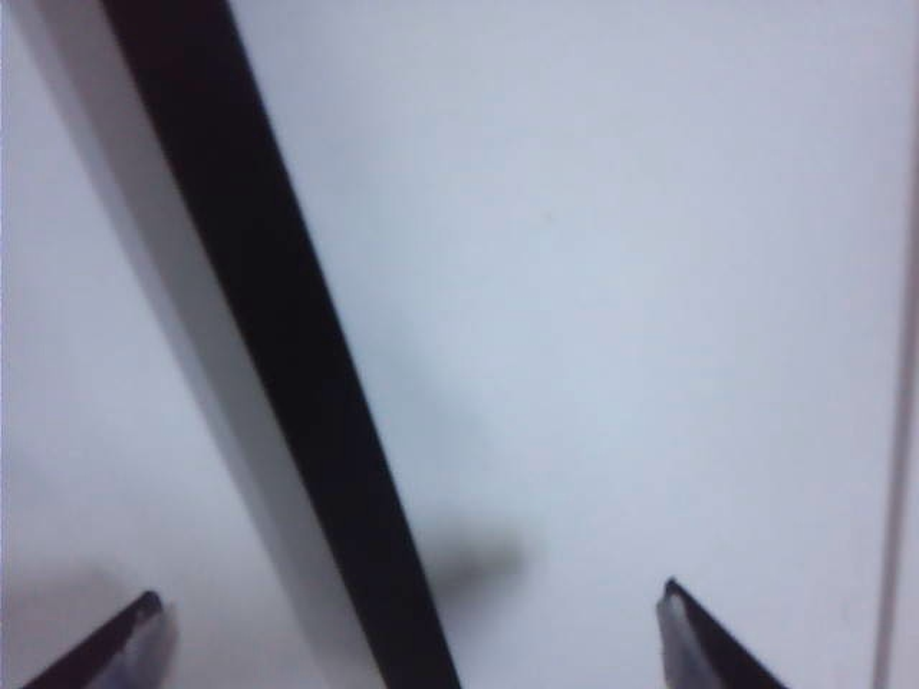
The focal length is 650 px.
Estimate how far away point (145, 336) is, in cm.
10.3
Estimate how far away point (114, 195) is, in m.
0.096
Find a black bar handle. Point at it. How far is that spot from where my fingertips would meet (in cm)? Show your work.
Where the fingertips would meet: pixel (407, 607), depth ≈ 9.5 cm
Black bar handle: pixel (274, 361), depth ≈ 10.2 cm
Forward = object depth − fingertip depth = 10.2 − 9.5 = 0.7 cm
Right of the fingertips ≈ -2.2 cm
Down from the fingertips ≈ -3.6 cm
Straight-line distance = √(forward² + right² + down²) = √(0.7² + (-2.2)² + (-3.6)²) = 4.3 cm
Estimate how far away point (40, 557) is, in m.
0.113
